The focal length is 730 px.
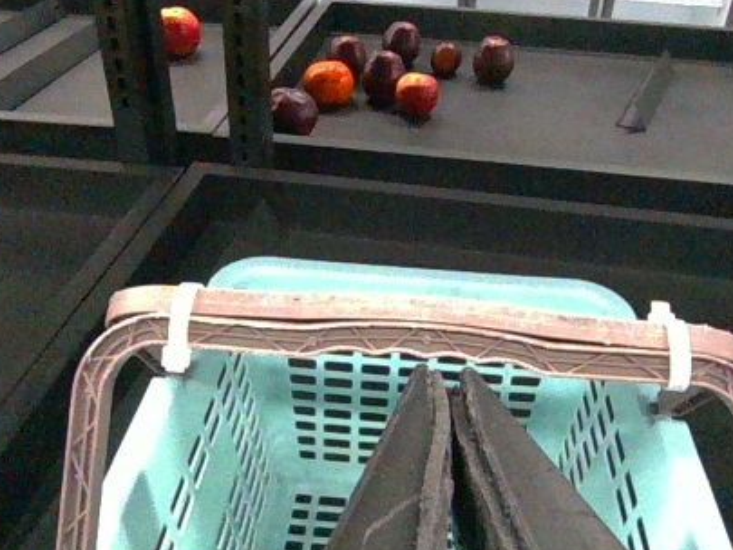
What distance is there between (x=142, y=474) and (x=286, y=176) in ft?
1.930

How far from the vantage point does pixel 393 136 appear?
1.165m

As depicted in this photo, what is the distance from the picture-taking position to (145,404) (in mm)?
391

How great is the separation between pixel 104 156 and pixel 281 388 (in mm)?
607

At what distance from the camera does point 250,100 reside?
2.861 feet

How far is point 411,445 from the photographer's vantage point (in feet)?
0.279

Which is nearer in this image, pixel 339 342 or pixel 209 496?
pixel 339 342

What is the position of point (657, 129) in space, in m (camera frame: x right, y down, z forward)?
(0.498, -0.249, 1.212)

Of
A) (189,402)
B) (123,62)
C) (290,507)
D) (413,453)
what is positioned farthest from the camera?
(123,62)

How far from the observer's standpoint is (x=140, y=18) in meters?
0.839

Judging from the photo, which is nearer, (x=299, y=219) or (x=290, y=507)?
(x=290, y=507)

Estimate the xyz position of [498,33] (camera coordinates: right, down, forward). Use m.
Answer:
(0.291, -0.533, 1.562)

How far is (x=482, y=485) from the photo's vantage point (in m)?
0.081

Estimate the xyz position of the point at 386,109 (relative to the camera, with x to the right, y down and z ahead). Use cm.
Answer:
(3.5, -29.3, 126.5)

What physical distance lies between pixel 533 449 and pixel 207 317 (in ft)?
0.755

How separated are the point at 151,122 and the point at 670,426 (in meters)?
0.734

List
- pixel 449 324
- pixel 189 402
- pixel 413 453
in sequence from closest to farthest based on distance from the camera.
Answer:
pixel 413 453 < pixel 449 324 < pixel 189 402

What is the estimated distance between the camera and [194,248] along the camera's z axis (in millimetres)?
875

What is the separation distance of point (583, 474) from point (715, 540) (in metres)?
0.156

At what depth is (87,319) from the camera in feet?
2.201

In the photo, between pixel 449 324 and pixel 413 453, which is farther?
pixel 449 324

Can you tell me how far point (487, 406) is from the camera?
92 millimetres

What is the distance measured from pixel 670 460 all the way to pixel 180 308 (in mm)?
259
